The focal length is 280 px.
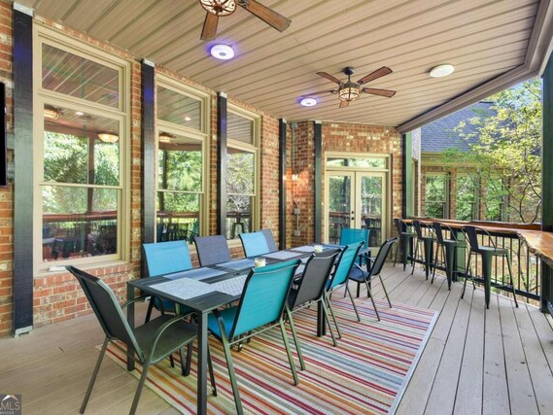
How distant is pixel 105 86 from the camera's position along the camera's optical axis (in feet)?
10.8

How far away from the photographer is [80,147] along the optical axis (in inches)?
121

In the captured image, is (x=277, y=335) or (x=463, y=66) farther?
(x=463, y=66)

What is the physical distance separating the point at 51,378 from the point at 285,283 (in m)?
1.80

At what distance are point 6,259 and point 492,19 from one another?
4.92 metres

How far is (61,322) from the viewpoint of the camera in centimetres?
285

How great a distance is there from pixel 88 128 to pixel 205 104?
1782 mm

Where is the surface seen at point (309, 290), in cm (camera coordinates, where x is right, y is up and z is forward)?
(26, -66, 229)

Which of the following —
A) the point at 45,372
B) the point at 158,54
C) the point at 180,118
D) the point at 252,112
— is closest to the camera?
the point at 45,372

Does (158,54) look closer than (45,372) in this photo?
No

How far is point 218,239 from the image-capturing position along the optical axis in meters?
3.20

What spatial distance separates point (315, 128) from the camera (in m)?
6.00

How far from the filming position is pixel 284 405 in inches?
68.8

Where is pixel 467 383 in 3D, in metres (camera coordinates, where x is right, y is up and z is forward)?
(1.34, -1.23, 2.02)

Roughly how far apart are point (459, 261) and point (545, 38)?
309 centimetres

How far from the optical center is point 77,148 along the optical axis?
3061 mm

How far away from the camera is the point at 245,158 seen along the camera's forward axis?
209 inches

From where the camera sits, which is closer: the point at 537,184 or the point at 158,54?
the point at 158,54

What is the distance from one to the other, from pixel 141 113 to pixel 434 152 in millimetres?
8528

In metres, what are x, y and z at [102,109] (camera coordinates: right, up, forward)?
(-1.99, 1.12, 3.19)

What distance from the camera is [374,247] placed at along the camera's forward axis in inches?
250

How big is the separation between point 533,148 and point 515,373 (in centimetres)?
626

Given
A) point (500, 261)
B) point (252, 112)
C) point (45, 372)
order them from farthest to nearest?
point (500, 261) → point (252, 112) → point (45, 372)
